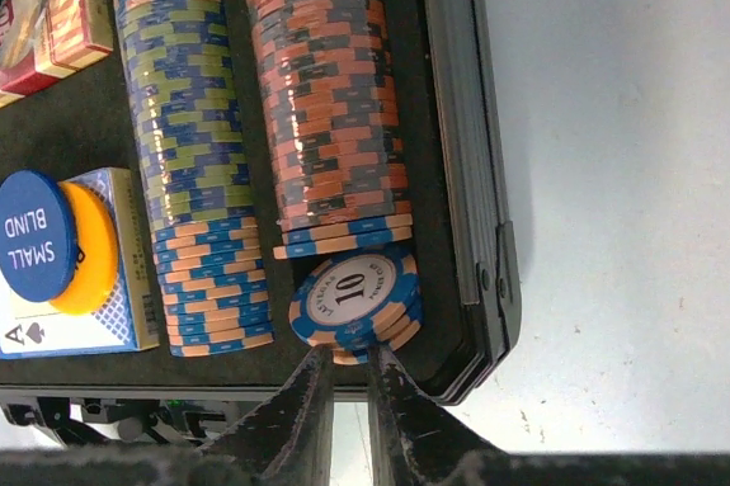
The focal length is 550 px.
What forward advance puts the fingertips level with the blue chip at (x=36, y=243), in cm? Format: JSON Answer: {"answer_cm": 5.8}
